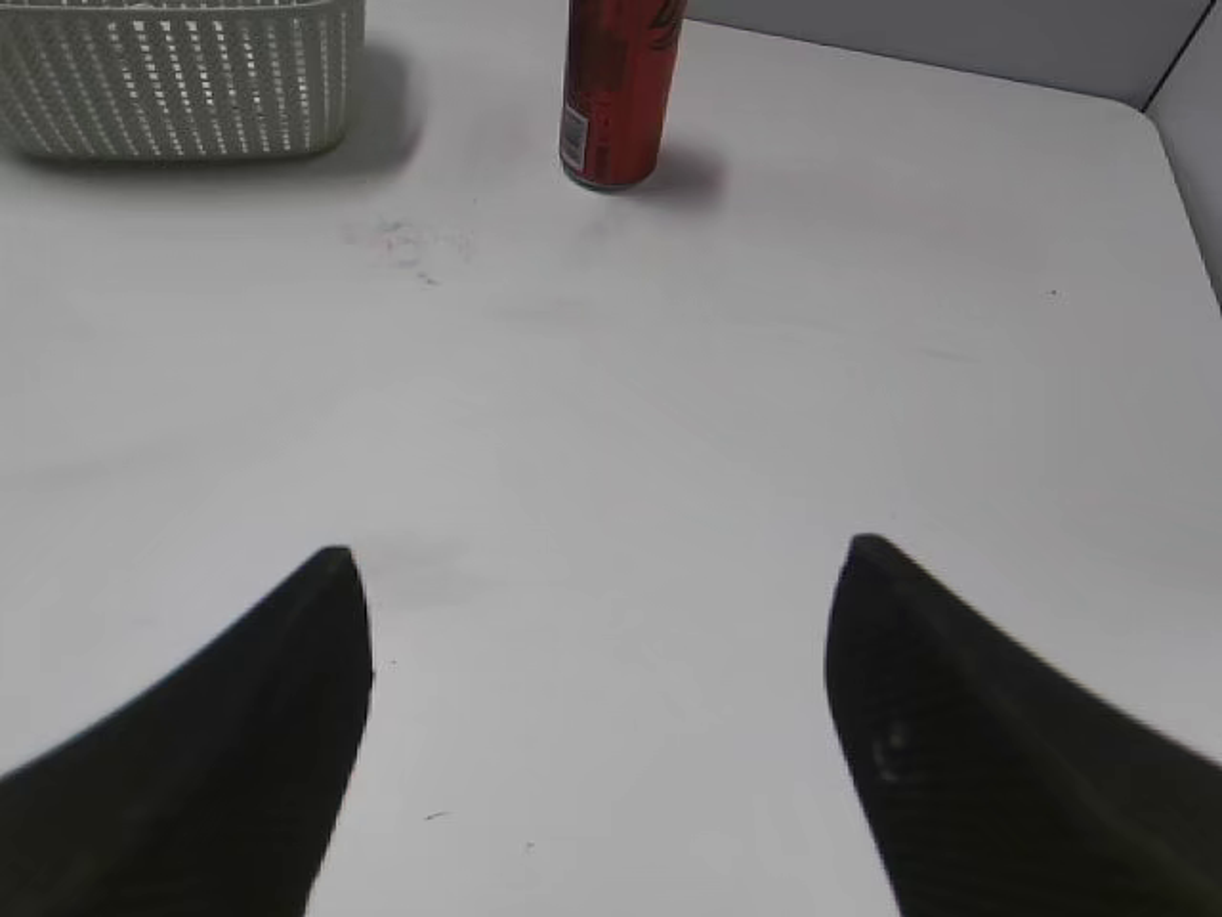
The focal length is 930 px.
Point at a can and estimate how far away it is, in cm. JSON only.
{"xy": [615, 86], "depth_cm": 45.7}
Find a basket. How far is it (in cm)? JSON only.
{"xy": [182, 79], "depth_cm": 43.4}
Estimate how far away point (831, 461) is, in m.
0.41
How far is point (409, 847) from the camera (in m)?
0.29
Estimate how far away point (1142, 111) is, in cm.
61.7
